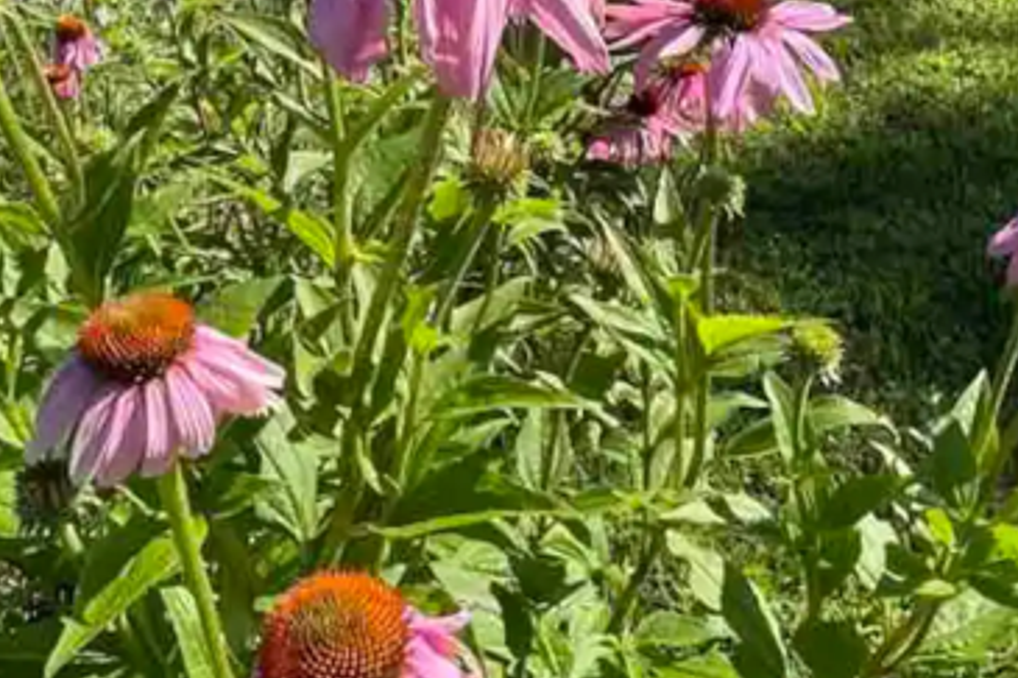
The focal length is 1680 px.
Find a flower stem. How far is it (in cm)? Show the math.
Location: (383, 308)
Edges: (333, 548), (439, 90)
Apparent size = sqrt((439 - 333)^2 + (548 - 90)^2) = 470 px
True size: about 12.8 cm
Depth = focal length * true size / apparent size = 1680 * 12.8 / 470 = 45.8 cm
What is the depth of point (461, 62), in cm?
41.4
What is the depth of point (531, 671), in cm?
57.5
